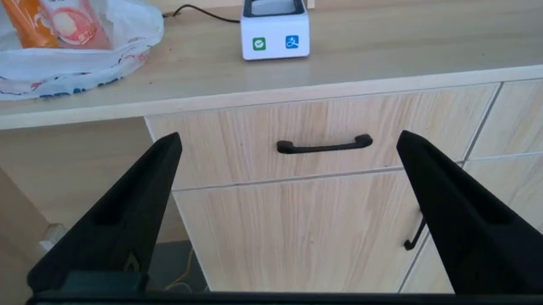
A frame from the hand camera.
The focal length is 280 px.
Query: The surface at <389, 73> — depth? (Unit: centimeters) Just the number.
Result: 36.9
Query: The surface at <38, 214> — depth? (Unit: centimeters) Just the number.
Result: 107.6
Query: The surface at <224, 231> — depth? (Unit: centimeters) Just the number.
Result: 51.0
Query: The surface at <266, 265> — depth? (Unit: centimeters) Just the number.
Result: 60.5
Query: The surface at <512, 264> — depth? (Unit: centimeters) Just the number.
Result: 6.5
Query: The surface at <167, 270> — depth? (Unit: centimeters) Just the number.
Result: 116.0
